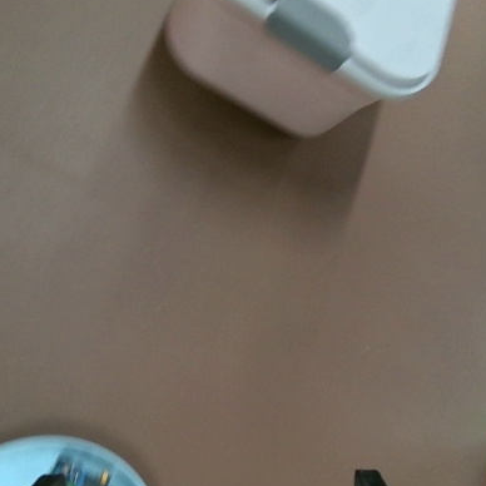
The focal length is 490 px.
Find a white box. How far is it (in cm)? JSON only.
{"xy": [303, 59], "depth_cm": 36.7}
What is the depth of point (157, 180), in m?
0.448
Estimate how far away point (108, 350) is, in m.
0.407
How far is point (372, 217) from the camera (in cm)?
54.6
